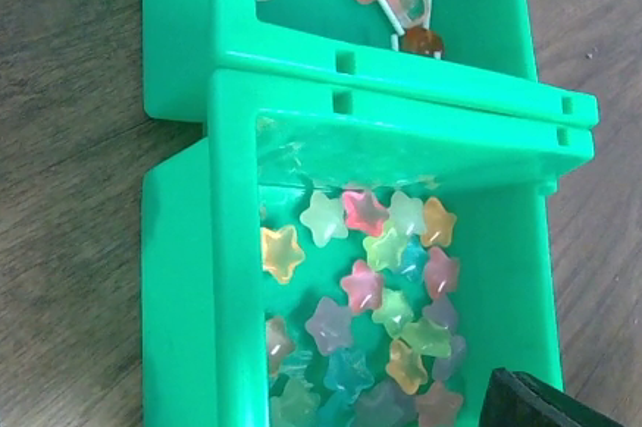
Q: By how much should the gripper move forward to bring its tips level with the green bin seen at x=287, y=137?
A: ~7.3cm
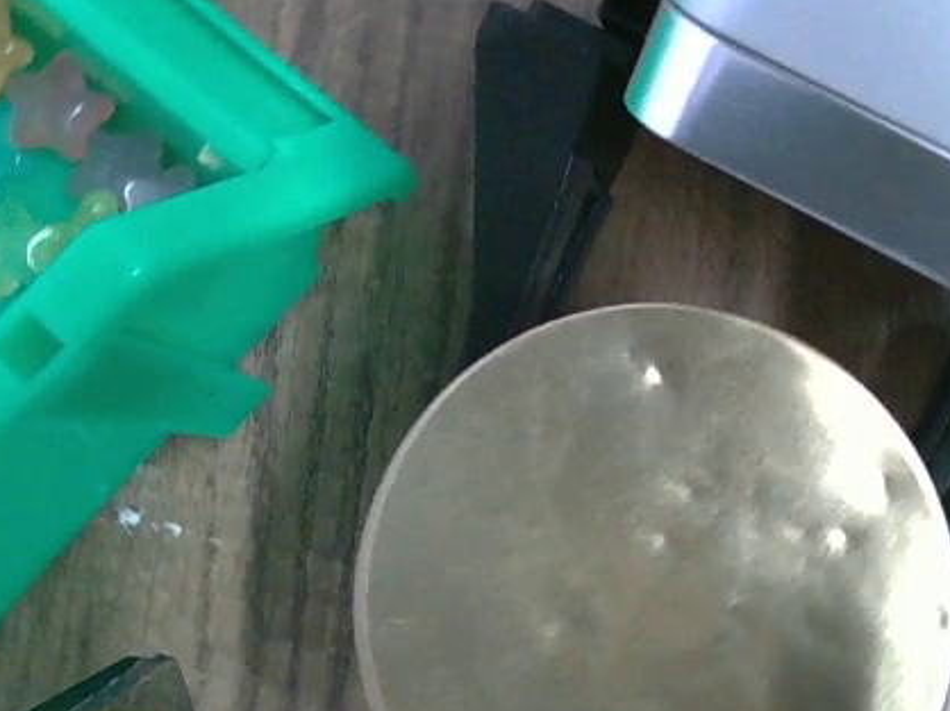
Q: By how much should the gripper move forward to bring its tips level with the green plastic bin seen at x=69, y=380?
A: ~3.3cm
